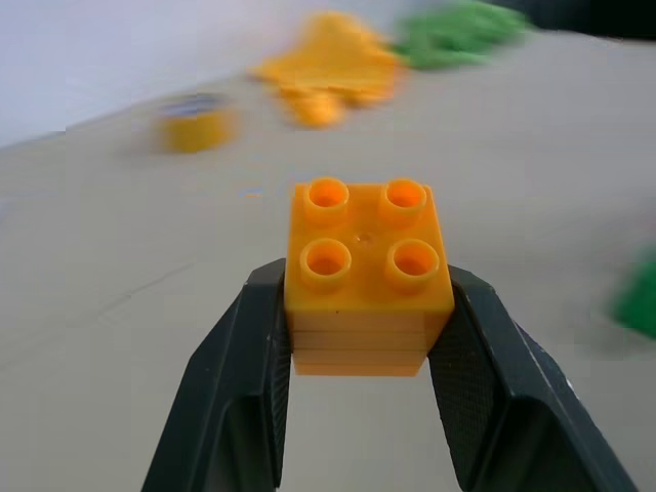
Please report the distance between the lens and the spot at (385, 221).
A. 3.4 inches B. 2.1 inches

A

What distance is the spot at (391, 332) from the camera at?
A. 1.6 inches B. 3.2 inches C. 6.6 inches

B

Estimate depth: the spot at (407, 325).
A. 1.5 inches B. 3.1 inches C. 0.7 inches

B

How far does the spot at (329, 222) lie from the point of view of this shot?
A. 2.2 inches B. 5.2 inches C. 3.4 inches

C

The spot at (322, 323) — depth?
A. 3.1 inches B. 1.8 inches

A

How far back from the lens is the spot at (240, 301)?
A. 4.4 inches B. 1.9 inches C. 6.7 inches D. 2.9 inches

D

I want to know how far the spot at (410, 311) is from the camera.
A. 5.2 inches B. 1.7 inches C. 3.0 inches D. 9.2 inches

C

